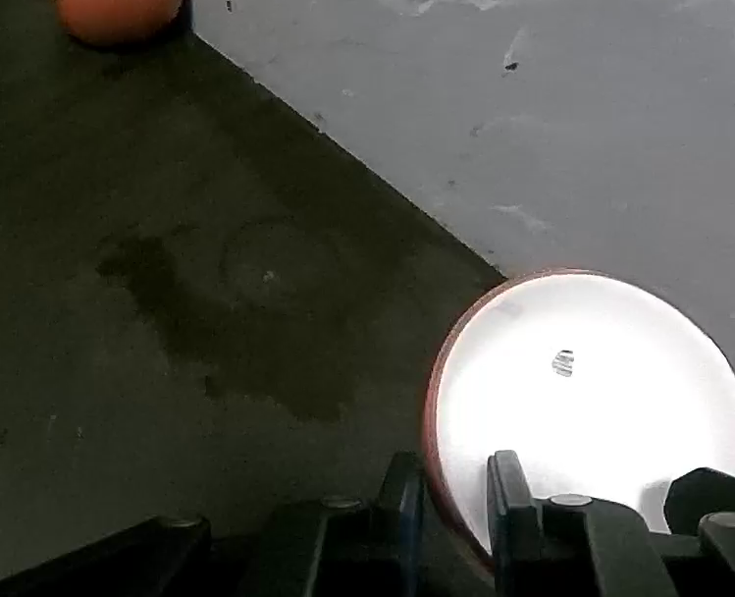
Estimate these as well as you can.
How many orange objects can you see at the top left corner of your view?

There is one orange object in the top left corner.

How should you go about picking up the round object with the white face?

Close your fingers gently on its rim, with one finger on each side of the edge.

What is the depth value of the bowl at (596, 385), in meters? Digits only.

0.195

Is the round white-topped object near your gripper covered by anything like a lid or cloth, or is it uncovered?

Uncovered

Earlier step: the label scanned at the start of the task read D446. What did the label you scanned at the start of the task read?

D446

